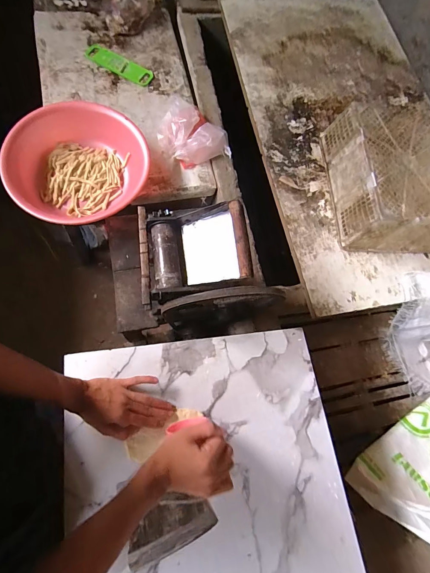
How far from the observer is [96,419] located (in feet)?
1.724

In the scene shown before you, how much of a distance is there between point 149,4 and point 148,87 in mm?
442

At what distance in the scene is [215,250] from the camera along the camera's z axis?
109.9cm

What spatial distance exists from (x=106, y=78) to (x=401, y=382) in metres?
1.526

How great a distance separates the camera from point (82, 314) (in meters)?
1.466

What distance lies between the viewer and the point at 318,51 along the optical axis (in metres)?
1.276

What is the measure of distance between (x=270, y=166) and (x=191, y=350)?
740mm

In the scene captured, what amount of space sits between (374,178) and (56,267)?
1452 mm

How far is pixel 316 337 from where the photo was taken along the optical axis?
44.90 inches

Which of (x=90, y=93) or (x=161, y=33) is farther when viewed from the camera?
(x=161, y=33)

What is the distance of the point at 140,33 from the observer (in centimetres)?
119.0

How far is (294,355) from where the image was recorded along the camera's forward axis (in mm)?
680

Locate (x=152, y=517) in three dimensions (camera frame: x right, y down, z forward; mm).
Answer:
(-111, 381, 531)

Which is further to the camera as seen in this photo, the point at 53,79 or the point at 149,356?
the point at 53,79

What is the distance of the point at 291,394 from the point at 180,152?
808 millimetres

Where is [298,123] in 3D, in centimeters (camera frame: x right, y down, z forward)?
(30.3, -62.1, 115.4)

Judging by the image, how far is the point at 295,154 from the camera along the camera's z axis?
110.6cm

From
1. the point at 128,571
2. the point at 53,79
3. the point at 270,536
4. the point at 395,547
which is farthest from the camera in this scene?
the point at 53,79

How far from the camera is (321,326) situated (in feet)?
3.778

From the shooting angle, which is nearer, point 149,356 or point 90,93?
point 149,356

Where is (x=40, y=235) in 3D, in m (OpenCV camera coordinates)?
(-0.922, -0.275, 1.482)

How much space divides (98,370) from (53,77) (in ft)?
3.645

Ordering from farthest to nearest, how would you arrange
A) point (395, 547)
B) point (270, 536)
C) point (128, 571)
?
1. point (395, 547)
2. point (270, 536)
3. point (128, 571)
